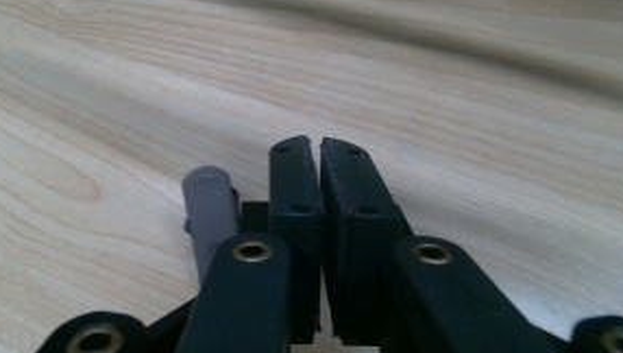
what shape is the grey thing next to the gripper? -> a cylinder with a rounded end
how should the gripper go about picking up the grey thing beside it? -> open the jaws, shift over to line up with it, then squeeze gently across its sides.
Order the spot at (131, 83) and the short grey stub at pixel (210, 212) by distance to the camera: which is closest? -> The short grey stub at pixel (210, 212)
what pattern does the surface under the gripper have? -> light wood grain
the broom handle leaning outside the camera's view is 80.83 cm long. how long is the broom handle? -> the broom handle is 80.83 cm long.
